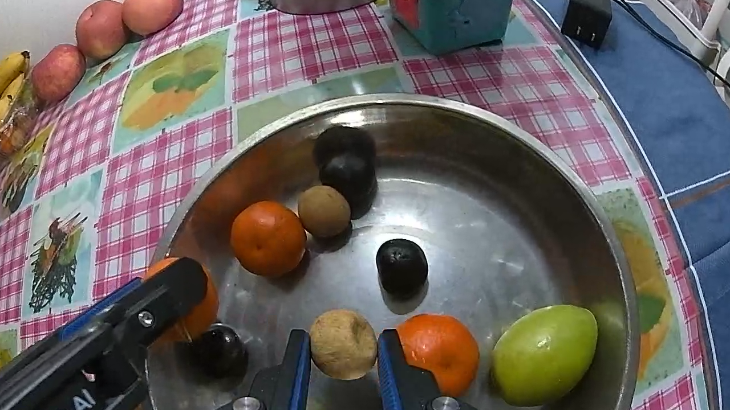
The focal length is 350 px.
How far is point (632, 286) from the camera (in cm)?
11.3
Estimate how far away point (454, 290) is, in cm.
16.2
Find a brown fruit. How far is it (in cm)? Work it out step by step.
Pixel: (343, 352)
Opposite edges: (340, 309), (348, 380)
Apparent size = √((348 - 340)² + (380 - 309)²) = 71 px
True size ≈ 2.6 cm
Depth = focal length · true size / apparent size = 350 · 2.6 / 71 = 12.8 cm
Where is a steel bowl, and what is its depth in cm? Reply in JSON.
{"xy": [621, 258], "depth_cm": 11.8}
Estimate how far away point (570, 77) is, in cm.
18.8
